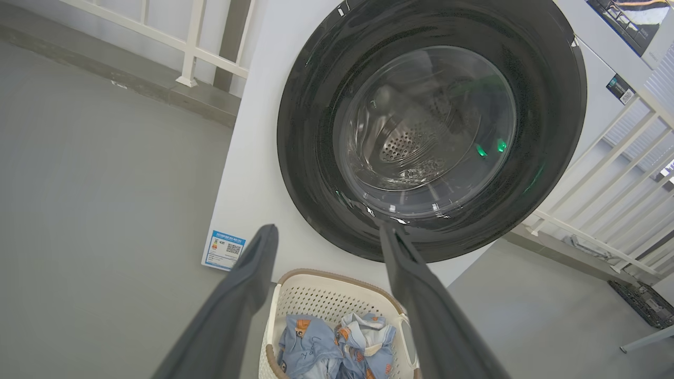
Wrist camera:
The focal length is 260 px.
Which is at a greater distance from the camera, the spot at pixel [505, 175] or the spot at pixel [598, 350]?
spot at pixel [598, 350]
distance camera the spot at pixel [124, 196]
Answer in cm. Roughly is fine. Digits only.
62
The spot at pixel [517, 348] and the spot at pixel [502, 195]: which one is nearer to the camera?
spot at pixel [502, 195]
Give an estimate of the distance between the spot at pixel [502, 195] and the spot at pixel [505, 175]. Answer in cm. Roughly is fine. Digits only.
4
